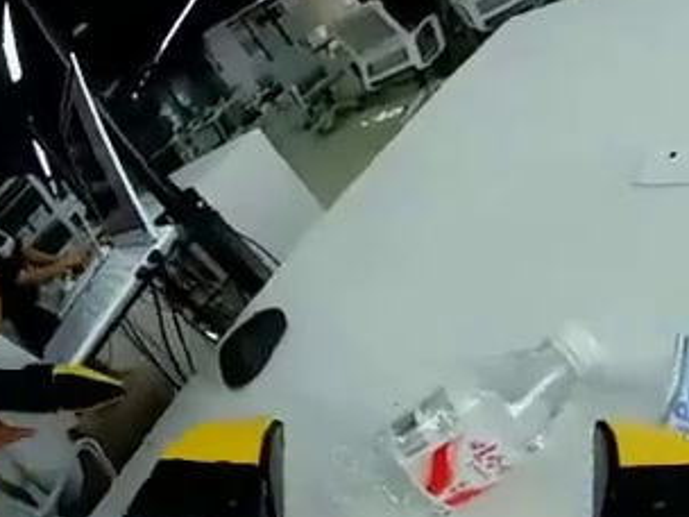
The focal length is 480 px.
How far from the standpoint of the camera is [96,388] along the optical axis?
260 mm

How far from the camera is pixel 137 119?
4.970 meters

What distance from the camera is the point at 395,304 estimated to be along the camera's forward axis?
1.397 feet

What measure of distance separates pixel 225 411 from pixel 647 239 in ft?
1.404

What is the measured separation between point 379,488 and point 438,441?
0.044 meters

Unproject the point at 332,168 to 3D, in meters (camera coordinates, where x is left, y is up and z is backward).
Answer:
(0.101, 0.686, -3.651)

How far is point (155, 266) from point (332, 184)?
2.914 metres

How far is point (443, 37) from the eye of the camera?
2.846 metres

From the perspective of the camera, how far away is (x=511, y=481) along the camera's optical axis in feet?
0.757

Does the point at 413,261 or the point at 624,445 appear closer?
the point at 624,445

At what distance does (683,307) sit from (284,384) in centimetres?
34.6

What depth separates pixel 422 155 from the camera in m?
0.633

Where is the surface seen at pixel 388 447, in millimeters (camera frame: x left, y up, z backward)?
(-20, -99, -235)

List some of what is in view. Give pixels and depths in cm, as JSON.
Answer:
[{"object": "bottle", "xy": [458, 441], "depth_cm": 21.4}, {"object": "mouse", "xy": [252, 343], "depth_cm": 50.3}]

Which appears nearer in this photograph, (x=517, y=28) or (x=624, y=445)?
(x=624, y=445)

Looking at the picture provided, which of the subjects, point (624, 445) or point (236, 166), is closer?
point (624, 445)

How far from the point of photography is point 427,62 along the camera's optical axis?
277.8 cm

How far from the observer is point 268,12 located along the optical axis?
4918 millimetres
